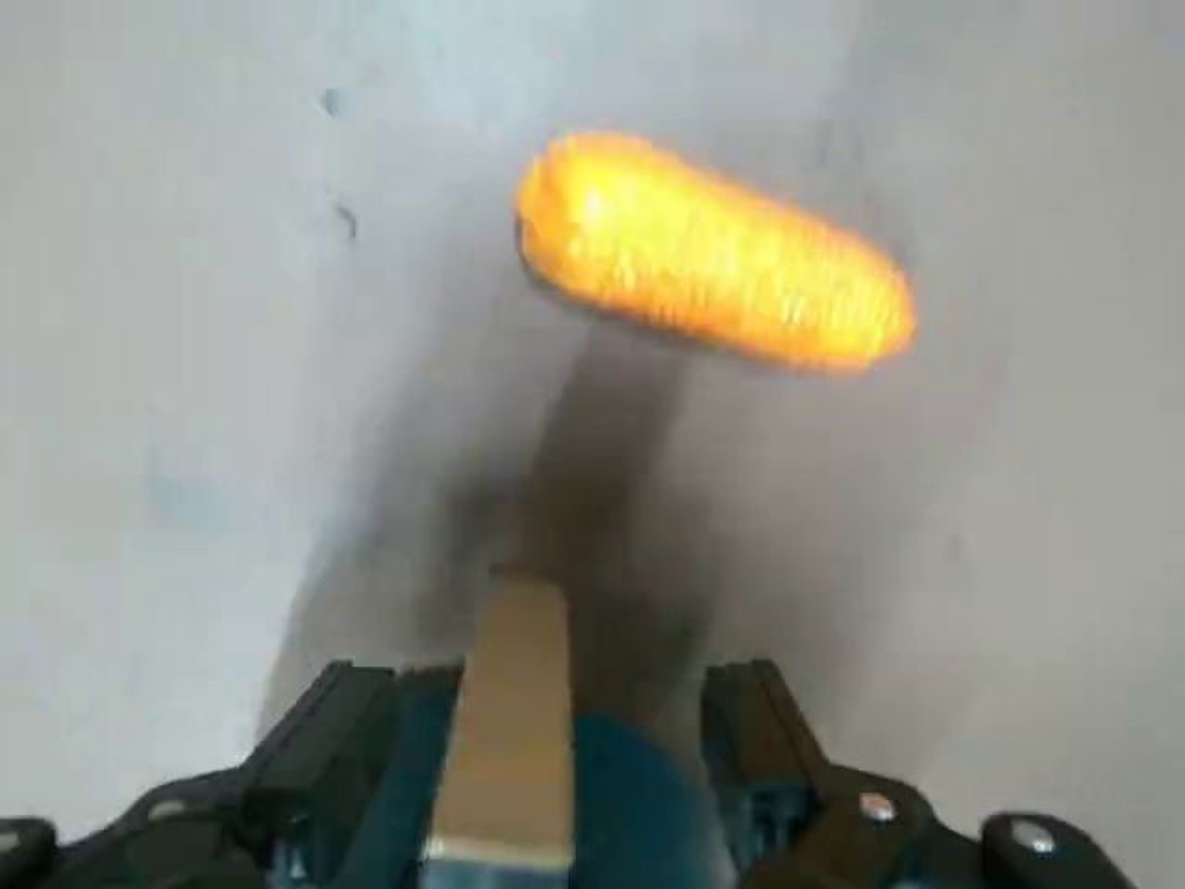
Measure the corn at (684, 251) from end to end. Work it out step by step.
Real size ≈ 13.3 cm
Edge pixels: (523, 181), (903, 348)
Size in the image = √((903 − 523)² + (348 − 181)²) = 415 px
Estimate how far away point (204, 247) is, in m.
0.228
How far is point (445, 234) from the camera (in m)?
0.234
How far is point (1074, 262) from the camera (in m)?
0.256
